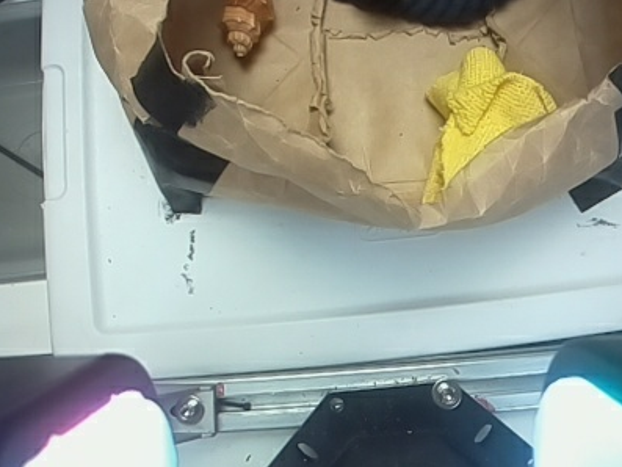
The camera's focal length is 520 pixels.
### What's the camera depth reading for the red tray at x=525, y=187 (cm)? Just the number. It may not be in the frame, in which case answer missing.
missing

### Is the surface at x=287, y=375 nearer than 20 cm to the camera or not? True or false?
false

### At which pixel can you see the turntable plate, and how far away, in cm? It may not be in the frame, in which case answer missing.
missing

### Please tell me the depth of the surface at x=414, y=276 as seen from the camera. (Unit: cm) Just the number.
29.7

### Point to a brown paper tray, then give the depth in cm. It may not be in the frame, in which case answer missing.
x=329, y=176, 18.0 cm

